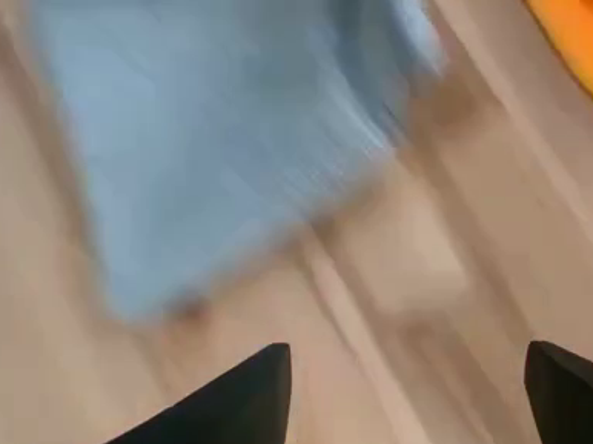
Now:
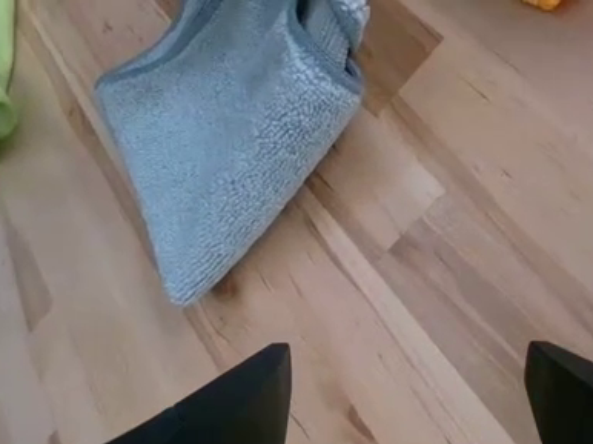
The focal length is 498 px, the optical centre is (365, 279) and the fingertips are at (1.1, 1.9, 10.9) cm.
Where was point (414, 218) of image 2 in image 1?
[434, 306]
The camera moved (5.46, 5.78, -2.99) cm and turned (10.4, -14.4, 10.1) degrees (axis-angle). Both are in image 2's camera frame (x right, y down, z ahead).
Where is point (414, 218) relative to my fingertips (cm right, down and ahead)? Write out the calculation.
In image 1: (434, 306)
Lens distortion: small
With the camera's turn undone = (434, 306) rotated by (-10.4, 14.4, -10.1) degrees = (585, 378)
Disparity in x = 585 - 414 = 171 px
Pixels from centre = 585 - 365 = 220 px
Depth = (focal length * move right - pixels from centre * move ahead) / disparity = (498 * 5.46 - 220 * (-2.99)) / 171 = (2719.08 - (-657.8)) / 171 = 3376.88 / 171 = 19.7 cm
Right of the camera = (x - centre x) * depth / focal length = (414 - 365) * 19.7 / 498 = 1.9 cm
Down from the camera = (y - centre y) * depth / focal length = (218 - 279) * 19.7 / 498 = -2.4 cm
From the fingertips = (right, down, depth) - fingertips = (1.9, -2.4, 19.7) - (1.1, 1.9, 10.9) = (0.8, -4.3, 8.8) cm
Between the fingers? no
